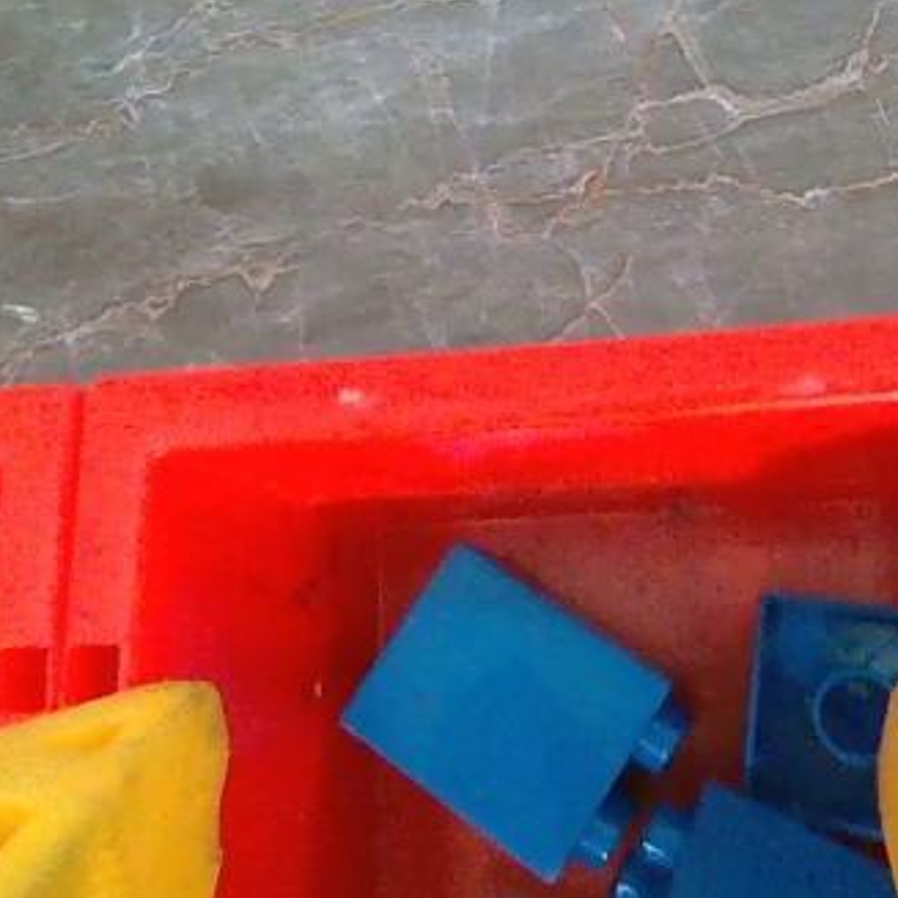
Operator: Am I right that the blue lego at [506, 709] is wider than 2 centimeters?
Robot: Yes.
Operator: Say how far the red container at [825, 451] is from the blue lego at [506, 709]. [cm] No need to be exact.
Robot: 6 centimeters.
